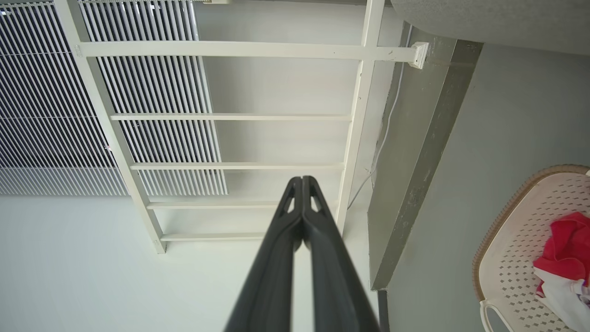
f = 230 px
Estimate, in the real 3D scene, the distance from the surface at column 99, row 128 to the basket at column 516, row 240. -> Approx. 135.6cm
Could you check if the basket at column 516, row 240 is closer to the camera than 15cm? Return a boolean. -> False
If you measured straight from the surface at column 183, row 195 to the surface at column 463, row 145 with a ruler, what would you get? -> Approx. 109.6cm
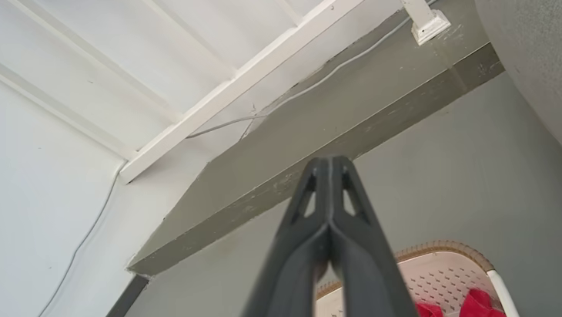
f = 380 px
Estimate, in the real 3D scene, the distance from the basket at column 447, row 263 to the surface at column 191, row 6. -> Approx. 86.6cm
Could you check if the basket at column 447, row 263 is closer to the camera than 23cm? Return a boolean. -> False
If you measured straight from the surface at column 269, row 133 to the surface at column 62, row 5 with a ruler, what would you get? -> Approx. 58.7cm
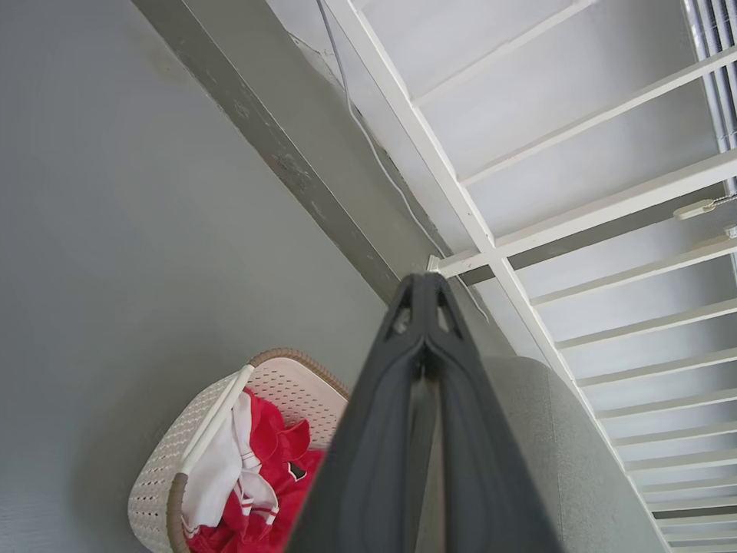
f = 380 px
Estimate, in the real 3D scene, the distance from the basket at column 172, row 461 to the surface at column 486, row 297. -> Approx. 100.1cm
Could you check if the basket at column 172, row 461 is closer to the camera than 20cm? Return a boolean. -> False
If you measured straight from the surface at column 34, row 137 to the surface at column 508, row 47 with a ruler, what would you get? -> Approx. 66.4cm
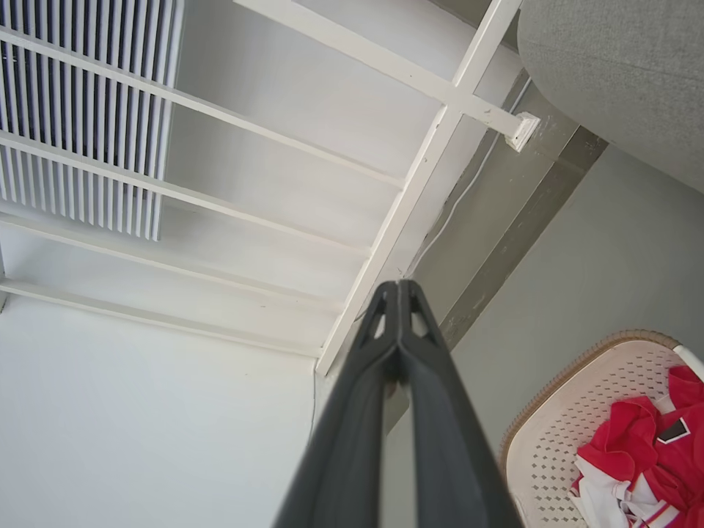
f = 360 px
Estimate, in the real 3D scene, the distance from the basket at column 568, row 411 to the surface at column 162, row 87. -> Approx. 82.7cm
Could you check if the basket at column 568, row 411 is closer to the camera than 20cm? Return a boolean. -> False
If you measured straight from the surface at column 592, row 467 to the surface at column 231, row 50 with a ruler, what would you get? -> Approx. 103.1cm
